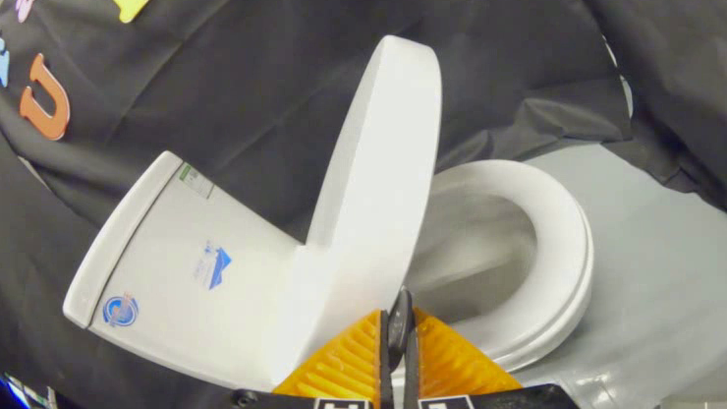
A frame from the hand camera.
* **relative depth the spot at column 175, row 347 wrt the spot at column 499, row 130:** -0.661 m.
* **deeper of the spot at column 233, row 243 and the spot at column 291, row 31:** The spot at column 291, row 31.
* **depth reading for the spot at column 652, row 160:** 0.618 m.
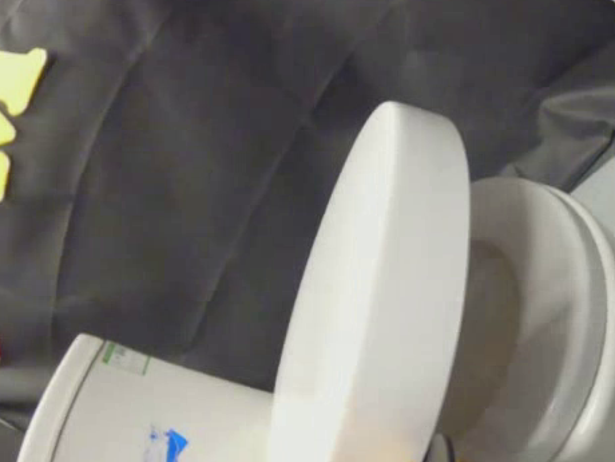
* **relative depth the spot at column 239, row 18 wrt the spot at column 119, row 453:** 0.372 m.
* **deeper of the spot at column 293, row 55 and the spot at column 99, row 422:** The spot at column 293, row 55.
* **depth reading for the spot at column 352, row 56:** 0.832 m.
